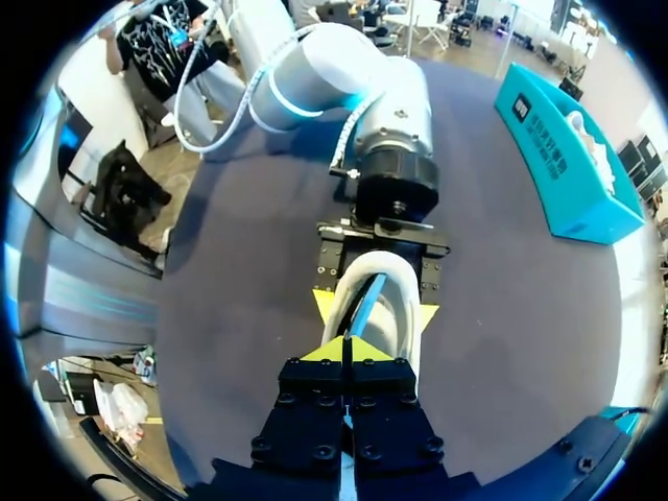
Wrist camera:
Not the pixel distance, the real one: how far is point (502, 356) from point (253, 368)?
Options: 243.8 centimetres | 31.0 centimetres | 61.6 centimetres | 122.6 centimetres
31.0 centimetres
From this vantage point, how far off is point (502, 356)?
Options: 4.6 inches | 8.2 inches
8.2 inches
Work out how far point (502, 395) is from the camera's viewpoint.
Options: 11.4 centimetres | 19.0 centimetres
19.0 centimetres
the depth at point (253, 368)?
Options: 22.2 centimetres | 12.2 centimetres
22.2 centimetres
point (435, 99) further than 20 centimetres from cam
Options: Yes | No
Yes
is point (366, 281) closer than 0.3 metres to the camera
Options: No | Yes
Yes
